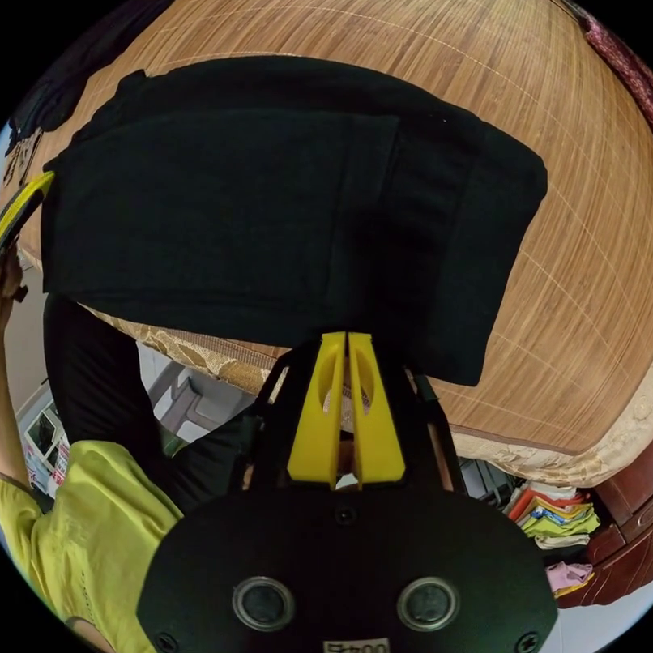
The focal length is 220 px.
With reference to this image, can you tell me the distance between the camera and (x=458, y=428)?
268mm

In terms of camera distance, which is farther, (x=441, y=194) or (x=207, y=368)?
(x=207, y=368)

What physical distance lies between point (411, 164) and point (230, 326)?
22.4 centimetres

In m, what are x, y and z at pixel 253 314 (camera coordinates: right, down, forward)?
(-0.072, -0.012, 0.217)

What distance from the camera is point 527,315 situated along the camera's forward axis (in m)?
0.196

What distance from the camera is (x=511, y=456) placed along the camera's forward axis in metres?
0.298

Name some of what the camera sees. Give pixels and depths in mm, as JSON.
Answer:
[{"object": "pants", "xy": [269, 209], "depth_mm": 171}]

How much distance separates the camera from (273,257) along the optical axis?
189mm

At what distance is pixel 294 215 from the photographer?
0.173 metres

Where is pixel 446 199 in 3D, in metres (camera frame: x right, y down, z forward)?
(0.094, -0.105, 0.150)

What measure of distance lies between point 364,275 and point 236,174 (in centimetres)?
14.2

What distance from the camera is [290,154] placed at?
0.151m

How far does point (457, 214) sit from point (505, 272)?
0.074m

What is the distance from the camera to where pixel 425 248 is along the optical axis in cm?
17.1

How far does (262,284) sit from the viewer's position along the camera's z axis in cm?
20.1

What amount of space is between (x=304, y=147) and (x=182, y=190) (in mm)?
116

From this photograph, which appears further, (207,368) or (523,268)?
(207,368)
